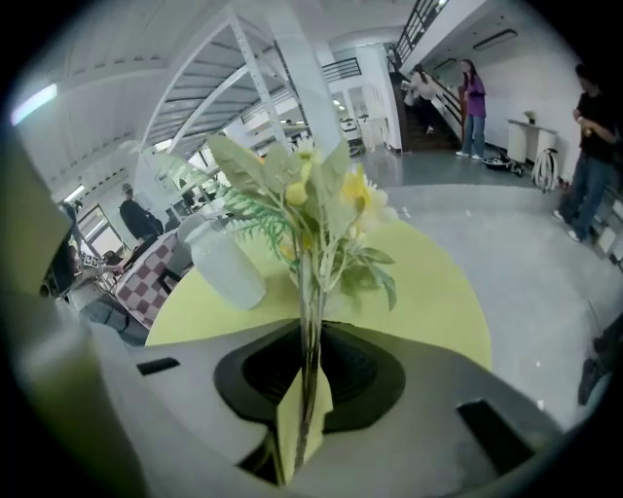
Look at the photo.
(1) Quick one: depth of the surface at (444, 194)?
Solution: ~46.0 inches.
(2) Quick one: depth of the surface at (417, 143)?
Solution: ~89.9 inches.
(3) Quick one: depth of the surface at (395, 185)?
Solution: ~54.5 inches.
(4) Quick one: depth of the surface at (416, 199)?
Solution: ~52.1 inches.
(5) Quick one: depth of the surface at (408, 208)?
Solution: ~55.8 inches.
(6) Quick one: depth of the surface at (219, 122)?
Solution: ~42.6 inches.
